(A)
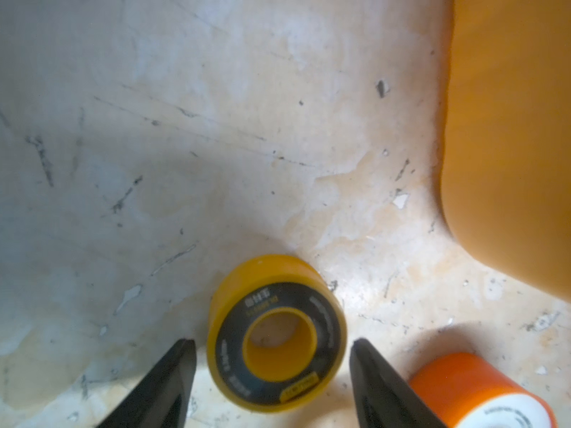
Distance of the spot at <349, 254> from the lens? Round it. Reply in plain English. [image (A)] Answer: Looks like 11 cm.
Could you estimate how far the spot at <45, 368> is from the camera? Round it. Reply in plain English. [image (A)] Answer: Close to 9 cm.
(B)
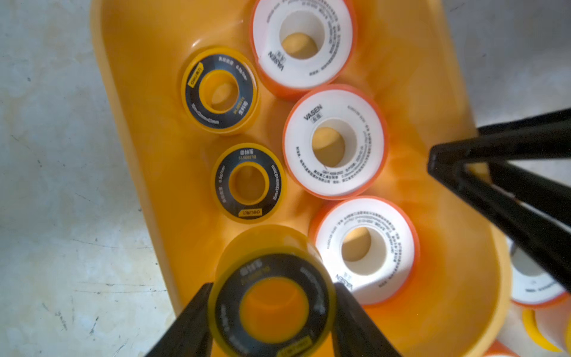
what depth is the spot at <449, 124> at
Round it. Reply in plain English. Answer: Somewhere near 10 cm.
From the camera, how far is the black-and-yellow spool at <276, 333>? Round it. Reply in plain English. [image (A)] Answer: I'd estimate 11 cm.
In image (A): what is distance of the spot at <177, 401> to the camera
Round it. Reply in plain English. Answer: 6 cm, roughly.
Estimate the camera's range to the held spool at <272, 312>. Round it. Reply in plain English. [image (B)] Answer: Looks like 8 cm.
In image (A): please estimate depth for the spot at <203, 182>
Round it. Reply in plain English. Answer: It's roughly 9 cm from the lens.
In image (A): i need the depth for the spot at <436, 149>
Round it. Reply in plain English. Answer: Around 11 cm.
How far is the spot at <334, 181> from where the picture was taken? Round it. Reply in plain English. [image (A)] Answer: Its depth is about 10 cm.
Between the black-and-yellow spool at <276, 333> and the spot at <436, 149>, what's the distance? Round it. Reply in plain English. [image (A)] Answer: Looks like 11 cm.
